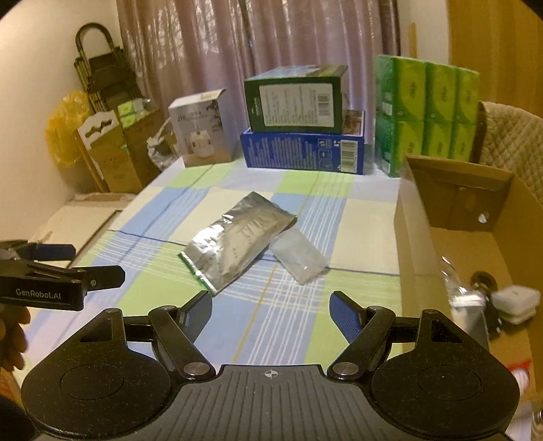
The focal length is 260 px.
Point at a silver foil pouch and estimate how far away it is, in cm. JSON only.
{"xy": [219, 253], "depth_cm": 35.7}
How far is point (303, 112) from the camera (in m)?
0.474
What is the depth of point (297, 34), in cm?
109.4
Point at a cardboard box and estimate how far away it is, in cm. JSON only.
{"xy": [295, 98], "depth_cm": 45.9}
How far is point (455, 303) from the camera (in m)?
0.191
